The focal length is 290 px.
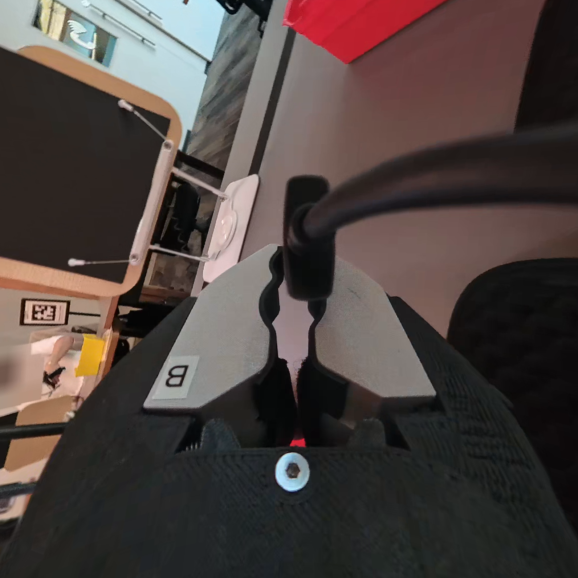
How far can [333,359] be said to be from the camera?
0.245 ft

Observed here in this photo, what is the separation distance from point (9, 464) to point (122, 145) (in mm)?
1877

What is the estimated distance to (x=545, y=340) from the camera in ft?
0.531

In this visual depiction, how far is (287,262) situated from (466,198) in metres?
0.052

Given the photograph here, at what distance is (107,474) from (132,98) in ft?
1.861

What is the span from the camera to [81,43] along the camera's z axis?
140.27 inches

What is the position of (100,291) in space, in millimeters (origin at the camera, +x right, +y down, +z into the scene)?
(-306, 2, 487)

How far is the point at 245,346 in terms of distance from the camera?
7.9cm

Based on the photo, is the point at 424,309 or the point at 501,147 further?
the point at 424,309

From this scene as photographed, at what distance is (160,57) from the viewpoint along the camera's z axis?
402.9cm

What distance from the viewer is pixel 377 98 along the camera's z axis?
32.8cm

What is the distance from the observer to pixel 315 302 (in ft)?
0.336

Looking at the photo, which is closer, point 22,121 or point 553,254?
point 553,254

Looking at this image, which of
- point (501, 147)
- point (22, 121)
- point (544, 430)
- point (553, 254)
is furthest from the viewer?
point (22, 121)

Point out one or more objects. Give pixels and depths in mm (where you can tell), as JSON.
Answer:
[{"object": "table", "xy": [418, 118], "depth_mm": 277}, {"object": "thick black cable", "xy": [475, 182]}]

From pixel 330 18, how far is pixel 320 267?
0.388m

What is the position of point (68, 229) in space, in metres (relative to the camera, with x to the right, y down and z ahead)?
(-0.338, -0.093, 0.454)

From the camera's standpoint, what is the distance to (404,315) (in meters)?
0.087
